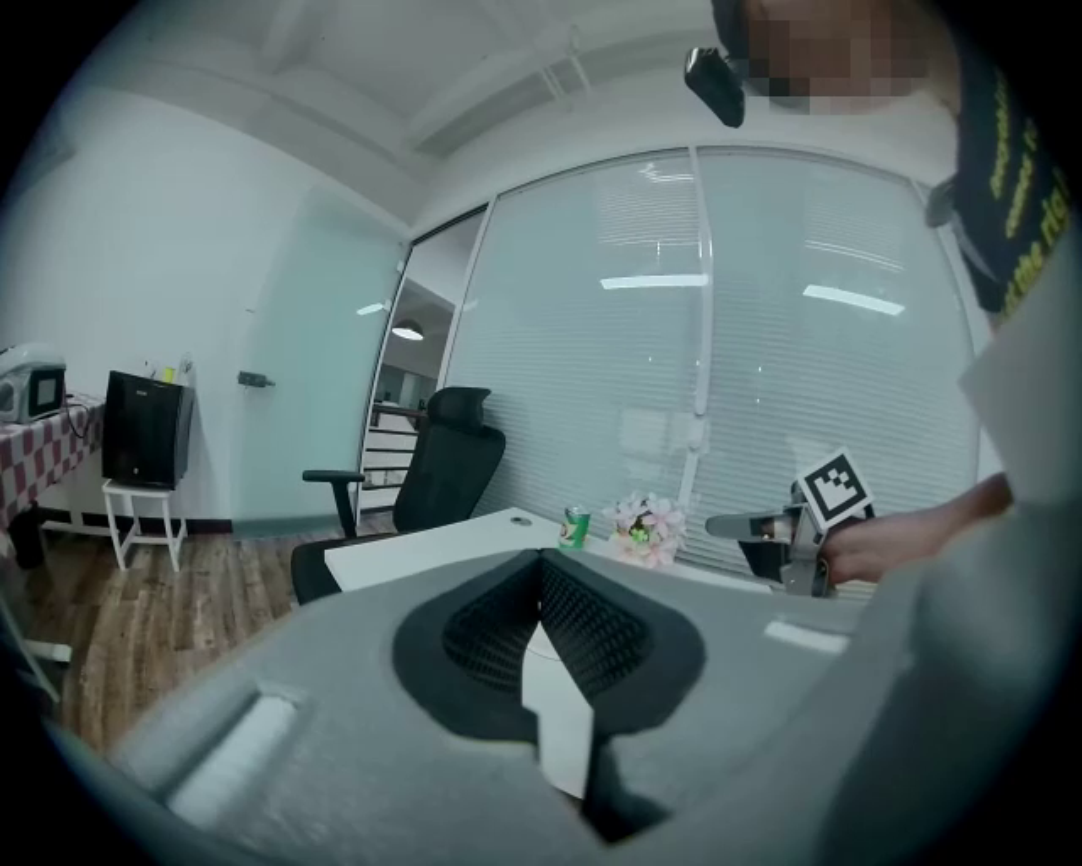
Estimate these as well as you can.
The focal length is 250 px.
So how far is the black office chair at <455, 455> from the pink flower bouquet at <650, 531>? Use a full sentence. The distance from the black office chair at <455, 455> to the pink flower bouquet at <650, 531> is 71.9 cm.
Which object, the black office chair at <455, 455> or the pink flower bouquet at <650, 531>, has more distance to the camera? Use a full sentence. Comparing the black office chair at <455, 455> with the pink flower bouquet at <650, 531>, the object at greater depth is the black office chair.
